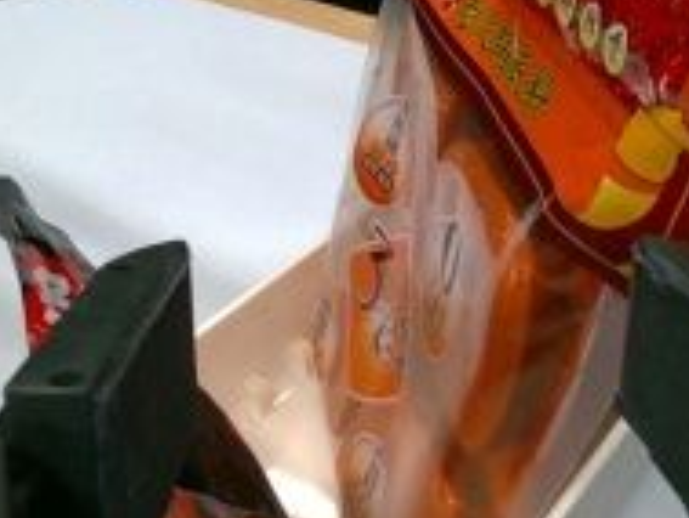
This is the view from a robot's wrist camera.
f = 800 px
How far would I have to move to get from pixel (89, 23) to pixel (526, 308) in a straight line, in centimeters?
56.2 cm
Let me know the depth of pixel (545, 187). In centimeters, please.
15.1 cm
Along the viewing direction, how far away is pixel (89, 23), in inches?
24.6 in
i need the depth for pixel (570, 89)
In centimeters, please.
15.0 cm
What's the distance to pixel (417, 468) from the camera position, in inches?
8.2 in
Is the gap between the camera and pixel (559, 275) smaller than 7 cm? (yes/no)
No
